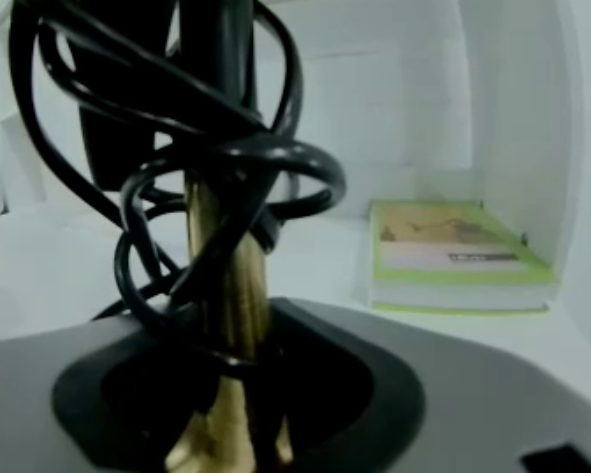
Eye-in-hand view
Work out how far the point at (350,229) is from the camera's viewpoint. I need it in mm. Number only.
406
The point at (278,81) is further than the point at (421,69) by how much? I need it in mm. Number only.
60
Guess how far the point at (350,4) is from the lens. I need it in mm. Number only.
335
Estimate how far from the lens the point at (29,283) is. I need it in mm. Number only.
220
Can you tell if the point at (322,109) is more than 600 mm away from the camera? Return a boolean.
false
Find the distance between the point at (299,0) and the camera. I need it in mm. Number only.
347
